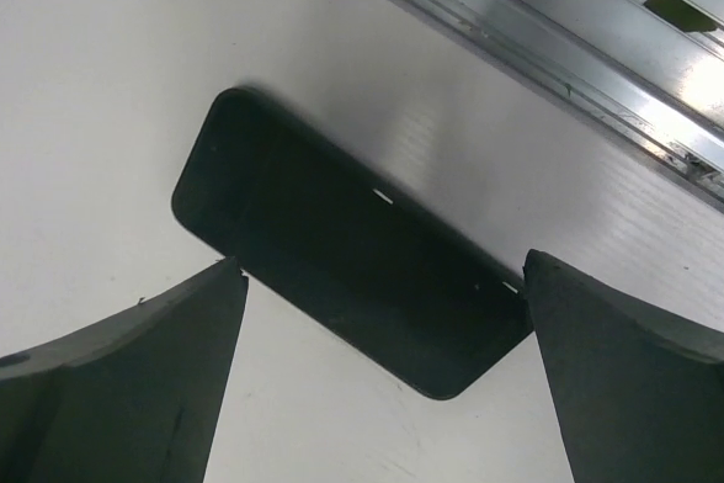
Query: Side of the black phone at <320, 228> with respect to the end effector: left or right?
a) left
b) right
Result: a) left
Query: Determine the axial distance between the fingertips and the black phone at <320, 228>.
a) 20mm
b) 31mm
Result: b) 31mm
